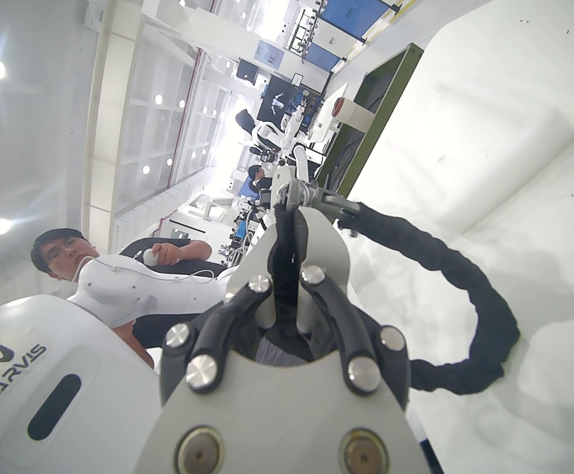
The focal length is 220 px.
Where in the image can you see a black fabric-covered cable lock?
(453, 268)

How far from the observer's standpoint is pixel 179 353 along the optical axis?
0.07 metres

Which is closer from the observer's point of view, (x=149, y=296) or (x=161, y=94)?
(x=149, y=296)

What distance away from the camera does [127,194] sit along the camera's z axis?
191.14 inches

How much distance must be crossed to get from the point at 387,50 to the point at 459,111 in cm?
353.9

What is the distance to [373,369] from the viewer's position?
56 mm

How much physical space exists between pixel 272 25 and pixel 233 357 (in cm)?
726.0

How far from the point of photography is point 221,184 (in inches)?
255.79

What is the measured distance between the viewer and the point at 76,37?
2.58 meters

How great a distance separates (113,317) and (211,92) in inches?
276.06

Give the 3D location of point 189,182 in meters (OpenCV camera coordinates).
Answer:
(-2.749, -1.399, 6.198)

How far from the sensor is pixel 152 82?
4272 mm

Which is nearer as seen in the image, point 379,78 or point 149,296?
point 149,296

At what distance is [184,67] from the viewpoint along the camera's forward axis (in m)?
5.05

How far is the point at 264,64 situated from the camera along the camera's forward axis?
4706 millimetres

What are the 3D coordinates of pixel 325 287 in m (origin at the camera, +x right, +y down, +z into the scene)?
(0.016, 0.022, 0.081)

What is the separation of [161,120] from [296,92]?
128.59 inches

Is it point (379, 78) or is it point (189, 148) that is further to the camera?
point (189, 148)
